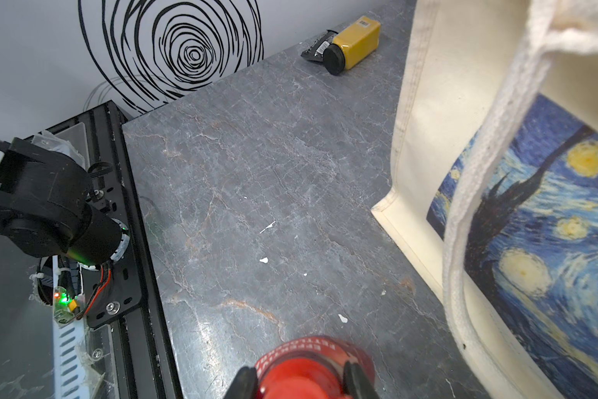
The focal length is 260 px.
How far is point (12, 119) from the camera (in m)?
0.47
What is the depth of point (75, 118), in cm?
50.3
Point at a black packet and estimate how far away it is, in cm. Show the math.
Pixel: (312, 54)
Opposite edges: (310, 60), (324, 33)
Span in pixels = √((324 − 310)² + (60 − 33)²) = 30 px
True span ≈ 5.9 cm
Distance = focal length × true span / span in pixels = 260 × 5.9 / 30 = 51.1 cm
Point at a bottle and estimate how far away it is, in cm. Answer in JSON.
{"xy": [356, 41], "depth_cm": 43.8}
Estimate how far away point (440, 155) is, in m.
0.20
